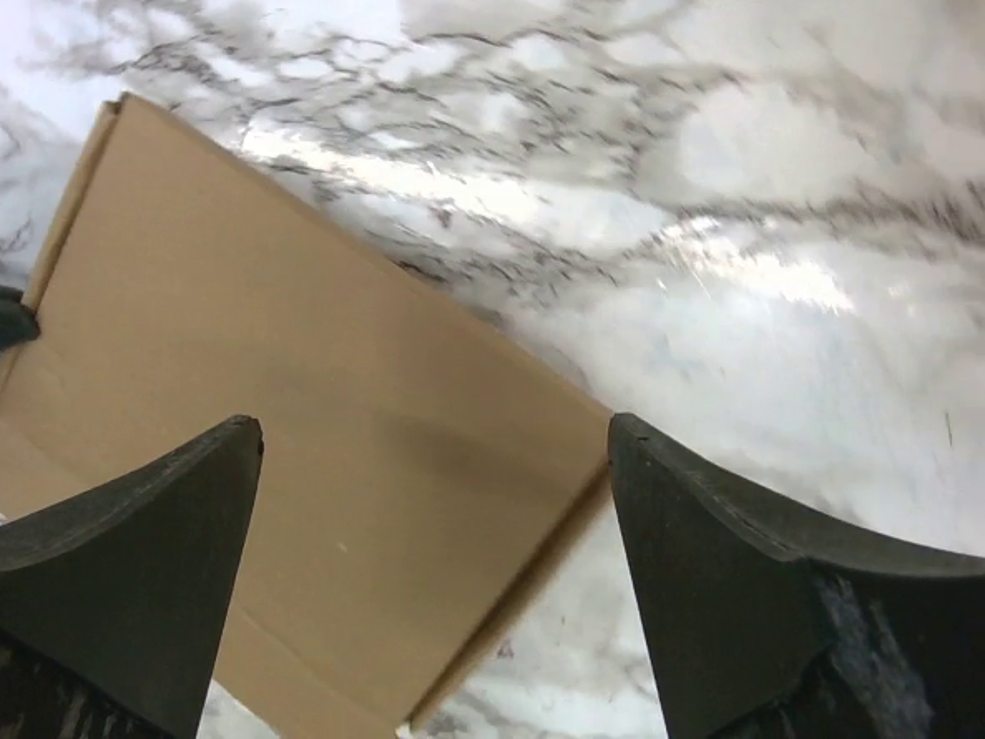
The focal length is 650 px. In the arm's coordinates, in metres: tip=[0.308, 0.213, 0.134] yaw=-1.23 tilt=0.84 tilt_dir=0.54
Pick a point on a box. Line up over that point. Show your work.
Box: pixel (432, 474)
Where the gripper would land: (475, 398)
Error right in the image ≈ -0.014 m
Error up in the image ≈ -0.025 m
Image right, in the arm's axes = (cos(yaw), sin(yaw)) = (cos(-1.23), sin(-1.23)) = (0.334, -0.942)
Image up, in the arm's axes = (-sin(yaw), cos(yaw)) = (0.942, 0.334)
Move = error right · image right + error up · image up = -0.014 · (0.334, -0.942) + (-0.025) · (0.942, 0.334) = (-0.028, 0.005) m
New position = tip + move = (0.308, 0.213) + (-0.028, 0.005) = (0.280, 0.218) m
Distance to move = √((-0.028)² + 0.005²) = 0.028 m
Lined up to begin with (within 0.02 m)? 0.028 ≥ 0.02, so no
